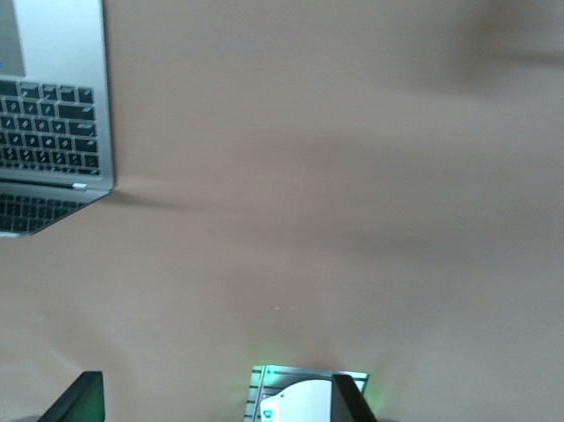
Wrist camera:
Q: Suppose the laptop gets bumped rightward in the photo. Does that move it toward the centre?
A: yes
Q: If air were blown at the laptop from the outside inward toward the photo's middle, which way would the laptop be pushed, left or right?
A: right
